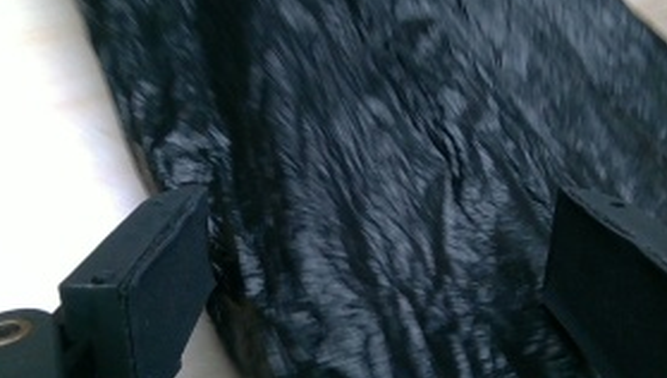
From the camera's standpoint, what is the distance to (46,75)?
0.162m

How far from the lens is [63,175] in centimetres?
14.9

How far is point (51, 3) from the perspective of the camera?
17.6cm

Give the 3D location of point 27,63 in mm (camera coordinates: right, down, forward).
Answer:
(-95, -39, 162)

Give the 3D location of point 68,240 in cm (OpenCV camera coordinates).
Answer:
(-7.2, 1.4, 14.1)

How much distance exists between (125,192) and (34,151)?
0.100ft

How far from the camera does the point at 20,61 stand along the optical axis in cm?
16.2

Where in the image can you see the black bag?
(405, 149)

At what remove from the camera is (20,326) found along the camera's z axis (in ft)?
0.214

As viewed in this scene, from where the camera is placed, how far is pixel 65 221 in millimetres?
144

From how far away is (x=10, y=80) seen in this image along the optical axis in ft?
0.519

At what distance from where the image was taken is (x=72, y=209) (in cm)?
14.5
